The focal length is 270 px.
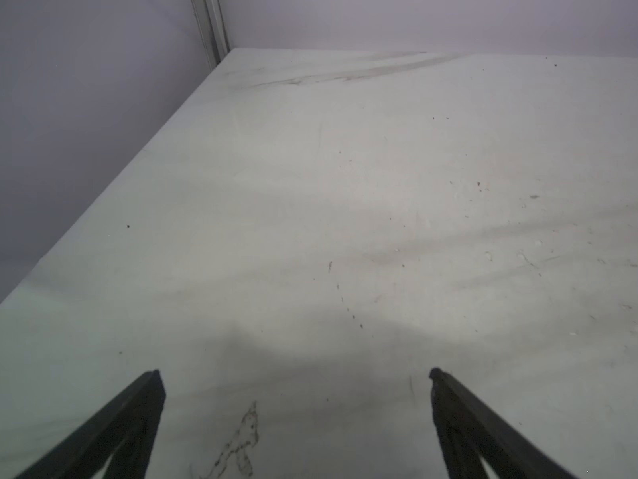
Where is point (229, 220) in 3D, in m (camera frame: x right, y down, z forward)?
(-0.067, -0.013, 0.193)

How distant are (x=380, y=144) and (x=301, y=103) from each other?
0.101 m

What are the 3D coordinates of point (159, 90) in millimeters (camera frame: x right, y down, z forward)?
(-196, -170, 313)

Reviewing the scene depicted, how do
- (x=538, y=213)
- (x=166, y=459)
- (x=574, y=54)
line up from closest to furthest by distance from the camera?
1. (x=166, y=459)
2. (x=538, y=213)
3. (x=574, y=54)

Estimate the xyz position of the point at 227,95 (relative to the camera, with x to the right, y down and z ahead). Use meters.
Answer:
(-0.106, -0.154, 0.299)

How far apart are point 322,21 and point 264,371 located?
0.411 meters

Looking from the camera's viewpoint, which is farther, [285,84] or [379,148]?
[285,84]

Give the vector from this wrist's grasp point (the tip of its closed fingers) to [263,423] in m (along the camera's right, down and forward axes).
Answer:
(-0.018, 0.029, 0.029)

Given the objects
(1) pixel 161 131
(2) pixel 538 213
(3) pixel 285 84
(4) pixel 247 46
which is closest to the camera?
(2) pixel 538 213

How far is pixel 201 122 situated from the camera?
270mm

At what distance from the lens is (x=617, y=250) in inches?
6.85

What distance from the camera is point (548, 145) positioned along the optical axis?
230mm

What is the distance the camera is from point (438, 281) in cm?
16.3

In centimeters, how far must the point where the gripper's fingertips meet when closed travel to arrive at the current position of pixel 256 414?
4.6

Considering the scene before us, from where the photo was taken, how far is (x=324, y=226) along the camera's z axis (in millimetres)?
189

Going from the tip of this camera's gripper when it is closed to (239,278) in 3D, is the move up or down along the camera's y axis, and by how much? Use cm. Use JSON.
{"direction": "up", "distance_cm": 2.7}

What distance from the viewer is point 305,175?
219 mm

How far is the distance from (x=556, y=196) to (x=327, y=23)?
33.4 cm

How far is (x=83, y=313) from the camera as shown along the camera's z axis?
154 mm

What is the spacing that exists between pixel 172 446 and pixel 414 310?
0.134 m

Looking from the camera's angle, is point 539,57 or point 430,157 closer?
point 430,157

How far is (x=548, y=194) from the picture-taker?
0.200 metres

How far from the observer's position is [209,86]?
0.313 m

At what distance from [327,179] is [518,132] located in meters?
0.170

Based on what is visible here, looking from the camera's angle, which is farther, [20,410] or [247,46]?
[247,46]

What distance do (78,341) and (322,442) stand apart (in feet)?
0.473

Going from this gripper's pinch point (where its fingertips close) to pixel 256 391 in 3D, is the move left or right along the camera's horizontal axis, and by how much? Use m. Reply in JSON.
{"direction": "left", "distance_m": 0.023}
